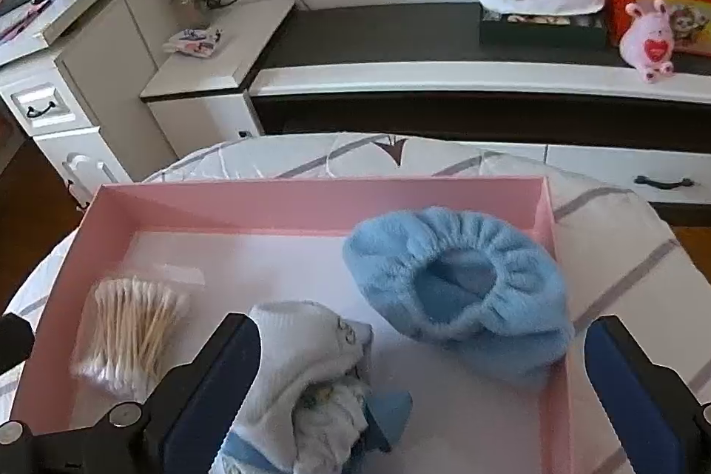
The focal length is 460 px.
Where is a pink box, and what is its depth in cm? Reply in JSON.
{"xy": [258, 207], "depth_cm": 26.1}
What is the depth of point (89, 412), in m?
0.199
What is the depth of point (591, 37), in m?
0.943
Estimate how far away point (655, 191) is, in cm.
102.8
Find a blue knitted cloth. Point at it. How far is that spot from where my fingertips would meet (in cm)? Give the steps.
Where the fingertips would meet: pixel (424, 324), depth ≈ 12.9 cm
Blue knitted cloth: pixel (467, 284), depth ≈ 18.8 cm
Forward = object depth - fingertip depth = 18.8 - 12.9 = 5.9 cm
Right of the fingertips ≈ 1.9 cm
Down from the fingertips ≈ -0.1 cm
Total distance = √(forward² + right² + down²) = √(5.9² + 1.9² + (-0.1)²) = 6.2 cm
